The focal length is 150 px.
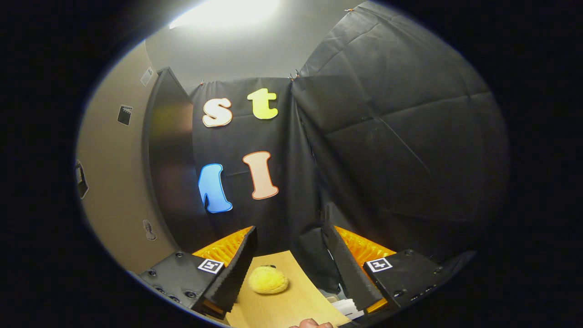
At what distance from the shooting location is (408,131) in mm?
291

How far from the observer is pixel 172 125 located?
315 mm

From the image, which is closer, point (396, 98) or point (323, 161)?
point (396, 98)

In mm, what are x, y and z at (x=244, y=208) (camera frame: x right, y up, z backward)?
(-288, -276, -803)

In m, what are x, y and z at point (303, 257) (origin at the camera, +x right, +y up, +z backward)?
(0.070, -0.732, -0.865)

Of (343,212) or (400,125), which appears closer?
(400,125)

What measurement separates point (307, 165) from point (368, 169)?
431 millimetres

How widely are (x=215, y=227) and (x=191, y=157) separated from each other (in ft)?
1.685

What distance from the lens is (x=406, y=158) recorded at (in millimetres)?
318

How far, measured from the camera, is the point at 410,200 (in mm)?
326

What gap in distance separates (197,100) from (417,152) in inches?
44.91

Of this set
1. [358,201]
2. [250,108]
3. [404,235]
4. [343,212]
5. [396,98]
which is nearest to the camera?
[396,98]

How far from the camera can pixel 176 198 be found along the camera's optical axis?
0.300 m

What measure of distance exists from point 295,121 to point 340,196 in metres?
0.594

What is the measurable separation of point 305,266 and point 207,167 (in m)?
1.021

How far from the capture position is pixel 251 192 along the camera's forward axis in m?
0.825

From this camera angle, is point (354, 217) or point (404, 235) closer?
point (404, 235)

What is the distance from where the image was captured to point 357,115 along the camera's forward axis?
45.6 cm

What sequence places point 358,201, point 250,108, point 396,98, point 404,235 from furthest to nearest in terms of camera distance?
point 250,108 > point 358,201 > point 404,235 > point 396,98

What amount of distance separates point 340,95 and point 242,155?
2.080 feet

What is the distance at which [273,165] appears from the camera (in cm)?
88.1

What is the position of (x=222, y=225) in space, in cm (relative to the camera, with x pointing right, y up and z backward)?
(-42.8, -39.3, -73.8)

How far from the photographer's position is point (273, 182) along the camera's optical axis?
875mm
